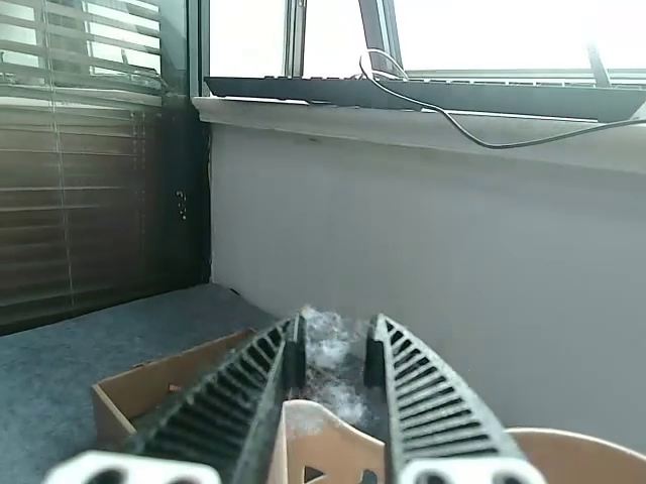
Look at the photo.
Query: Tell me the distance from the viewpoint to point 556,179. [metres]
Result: 0.344 metres.
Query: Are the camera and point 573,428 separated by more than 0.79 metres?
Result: No.
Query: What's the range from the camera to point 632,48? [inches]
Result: 21.1 inches.
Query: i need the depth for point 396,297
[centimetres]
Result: 46.6 centimetres.
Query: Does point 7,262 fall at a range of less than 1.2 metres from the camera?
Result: Yes.
